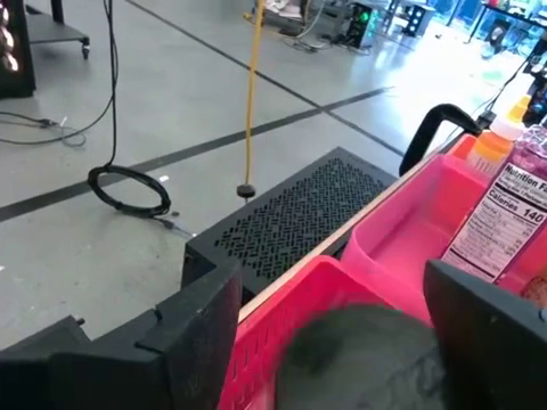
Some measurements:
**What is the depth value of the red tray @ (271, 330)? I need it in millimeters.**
160 mm.

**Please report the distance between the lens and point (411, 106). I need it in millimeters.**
3112 mm.

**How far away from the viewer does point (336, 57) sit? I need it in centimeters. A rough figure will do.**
369 cm.

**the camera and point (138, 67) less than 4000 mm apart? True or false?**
True.

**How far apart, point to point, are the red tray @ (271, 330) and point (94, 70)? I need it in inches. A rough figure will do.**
98 in.

